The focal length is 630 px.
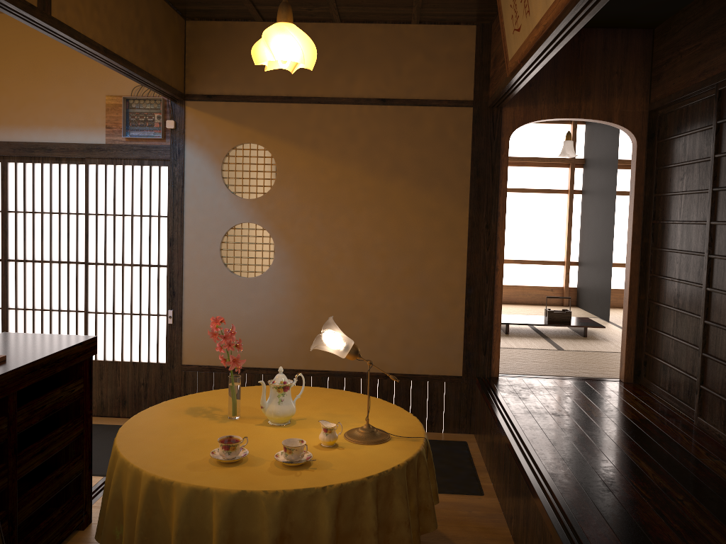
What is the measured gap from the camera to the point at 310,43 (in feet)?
15.3

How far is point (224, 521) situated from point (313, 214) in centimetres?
289

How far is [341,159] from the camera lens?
468 centimetres

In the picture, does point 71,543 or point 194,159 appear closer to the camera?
point 71,543

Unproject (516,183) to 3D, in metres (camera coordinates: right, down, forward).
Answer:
(3.17, -1.45, 12.99)

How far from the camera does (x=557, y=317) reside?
22.0 ft

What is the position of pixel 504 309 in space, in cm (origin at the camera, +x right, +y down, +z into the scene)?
(188, 74, 835)

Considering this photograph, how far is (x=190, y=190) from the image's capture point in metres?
4.75

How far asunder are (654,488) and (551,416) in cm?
101

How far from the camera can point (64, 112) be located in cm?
476

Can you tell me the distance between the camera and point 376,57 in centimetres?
462

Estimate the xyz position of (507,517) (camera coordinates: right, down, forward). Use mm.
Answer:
(772, 1412, 3364)

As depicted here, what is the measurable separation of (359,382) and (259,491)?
2.69m

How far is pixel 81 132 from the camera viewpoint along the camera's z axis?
4.76m

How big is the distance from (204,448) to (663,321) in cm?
331

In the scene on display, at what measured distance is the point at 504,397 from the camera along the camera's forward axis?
4.19 meters

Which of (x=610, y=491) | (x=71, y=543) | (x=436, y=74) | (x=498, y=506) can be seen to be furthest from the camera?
(x=436, y=74)

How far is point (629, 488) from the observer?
2.81 m

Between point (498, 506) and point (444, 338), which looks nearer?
point (498, 506)

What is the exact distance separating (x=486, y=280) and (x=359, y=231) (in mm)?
1017

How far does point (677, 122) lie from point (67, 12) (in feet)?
12.3

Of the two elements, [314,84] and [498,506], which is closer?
[498,506]

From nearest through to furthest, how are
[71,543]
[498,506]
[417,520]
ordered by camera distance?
1. [417,520]
2. [71,543]
3. [498,506]
